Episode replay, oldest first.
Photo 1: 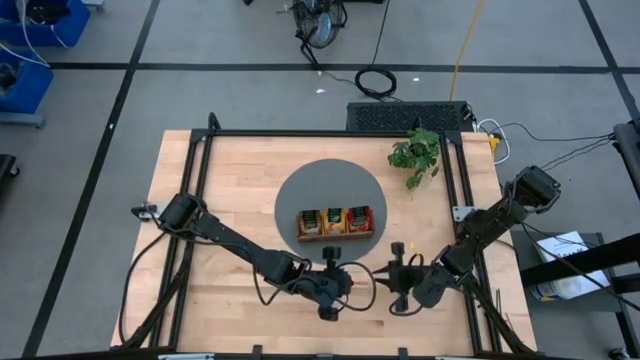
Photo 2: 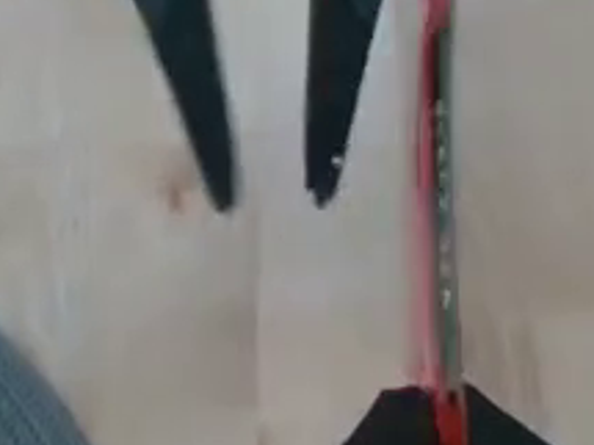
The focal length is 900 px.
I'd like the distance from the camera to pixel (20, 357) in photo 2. 10 inches
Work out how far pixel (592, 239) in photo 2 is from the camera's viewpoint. 9 inches
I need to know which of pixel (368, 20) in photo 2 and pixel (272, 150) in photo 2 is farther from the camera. pixel (272, 150) in photo 2
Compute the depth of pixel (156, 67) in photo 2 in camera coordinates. 12 inches
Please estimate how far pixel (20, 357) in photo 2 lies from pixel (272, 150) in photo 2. 4 inches
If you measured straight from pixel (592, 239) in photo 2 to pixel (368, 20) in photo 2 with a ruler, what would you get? 4 inches
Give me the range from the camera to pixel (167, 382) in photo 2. 10 inches
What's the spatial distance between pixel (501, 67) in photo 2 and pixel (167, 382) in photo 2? 5 inches
